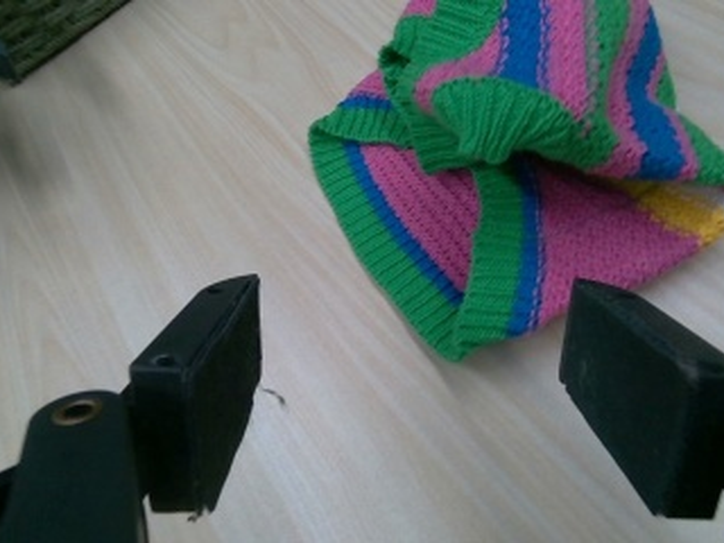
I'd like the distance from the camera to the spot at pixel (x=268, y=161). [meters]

About 0.250 meters from the camera.

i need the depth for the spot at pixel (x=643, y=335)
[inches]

2.9 inches.

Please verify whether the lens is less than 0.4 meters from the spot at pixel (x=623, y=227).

yes

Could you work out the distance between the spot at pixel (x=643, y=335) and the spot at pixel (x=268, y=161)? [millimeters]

Roughly 208 millimeters in a straight line.

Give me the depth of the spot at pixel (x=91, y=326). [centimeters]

I'd say 24.1 centimeters.

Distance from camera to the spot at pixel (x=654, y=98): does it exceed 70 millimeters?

yes

